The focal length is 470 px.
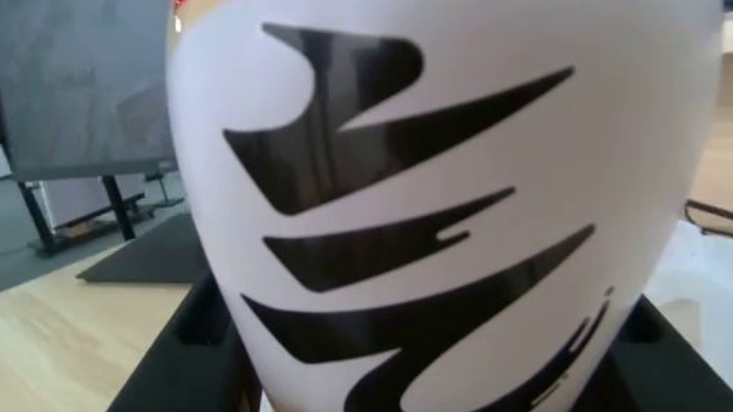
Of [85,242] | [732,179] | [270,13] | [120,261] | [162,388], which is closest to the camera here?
[270,13]

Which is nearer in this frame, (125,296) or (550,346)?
(550,346)

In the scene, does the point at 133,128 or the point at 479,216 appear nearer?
the point at 479,216

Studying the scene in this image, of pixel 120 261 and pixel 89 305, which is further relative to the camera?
pixel 120 261

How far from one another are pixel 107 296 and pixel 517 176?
516mm

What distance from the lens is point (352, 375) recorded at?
2.58 inches

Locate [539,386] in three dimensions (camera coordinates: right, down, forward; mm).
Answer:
(25, 27, 68)

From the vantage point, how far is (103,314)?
43.7 cm

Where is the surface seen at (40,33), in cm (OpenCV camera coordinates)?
(-36.6, -19.4, 53.2)

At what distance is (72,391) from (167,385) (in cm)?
33.2

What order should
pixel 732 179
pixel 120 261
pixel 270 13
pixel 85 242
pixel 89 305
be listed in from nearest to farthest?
pixel 270 13 → pixel 732 179 → pixel 89 305 → pixel 120 261 → pixel 85 242

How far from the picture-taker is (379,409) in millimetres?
67

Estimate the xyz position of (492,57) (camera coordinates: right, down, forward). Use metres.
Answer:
(0.012, -0.015, 0.047)

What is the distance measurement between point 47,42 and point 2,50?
0.08 meters

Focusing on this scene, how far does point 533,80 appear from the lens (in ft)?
0.16

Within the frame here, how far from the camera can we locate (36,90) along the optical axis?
54.9 cm

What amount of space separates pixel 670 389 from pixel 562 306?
0.090 feet

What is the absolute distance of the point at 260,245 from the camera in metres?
0.06

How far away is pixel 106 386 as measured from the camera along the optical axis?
32.9 cm

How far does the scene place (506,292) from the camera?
0.06m

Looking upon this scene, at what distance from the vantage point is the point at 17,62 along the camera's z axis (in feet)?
1.81

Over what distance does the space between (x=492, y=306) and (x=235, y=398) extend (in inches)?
1.76

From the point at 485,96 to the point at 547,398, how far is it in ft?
0.16
